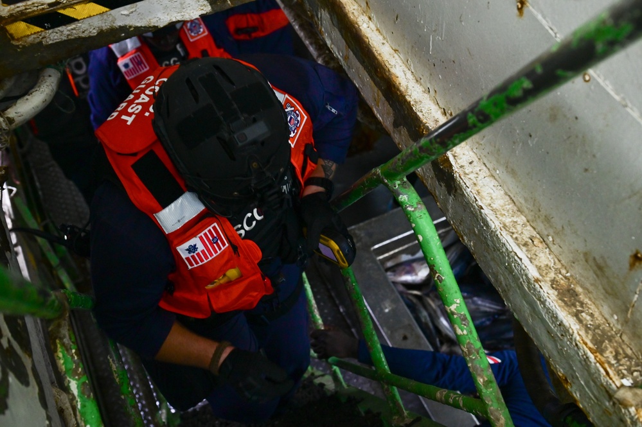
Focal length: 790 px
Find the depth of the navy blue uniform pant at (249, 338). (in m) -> Approx. 2.03 metres.
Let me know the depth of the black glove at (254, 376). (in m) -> Approx. 1.72 metres.
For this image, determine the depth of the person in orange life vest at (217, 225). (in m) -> Approx. 1.64 metres.
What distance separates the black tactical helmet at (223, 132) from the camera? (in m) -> Approx. 1.47 metres.
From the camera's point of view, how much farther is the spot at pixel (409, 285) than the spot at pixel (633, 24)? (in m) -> Approx. 1.65 metres.
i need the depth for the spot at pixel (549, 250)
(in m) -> Approx. 1.32 metres.
